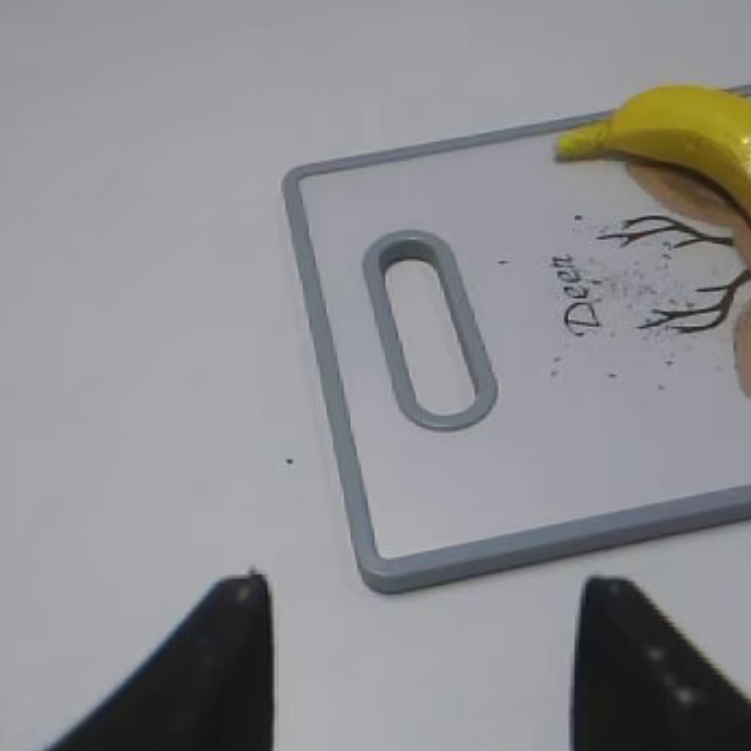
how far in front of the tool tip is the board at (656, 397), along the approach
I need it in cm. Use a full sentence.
The fingertips would draw level with the board after a forward move of 28.5 centimetres.
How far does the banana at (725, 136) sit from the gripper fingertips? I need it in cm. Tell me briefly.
Distance from the fingertips to the banana: 39.4 centimetres.
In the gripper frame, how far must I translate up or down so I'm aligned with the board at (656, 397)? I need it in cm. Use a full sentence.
The up/down move of the end effector in its own frame that lines it up with the board at (656, 397) is 8.1 centimetres down.
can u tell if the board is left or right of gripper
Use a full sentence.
To grasp the board, the jaws have to slide right.
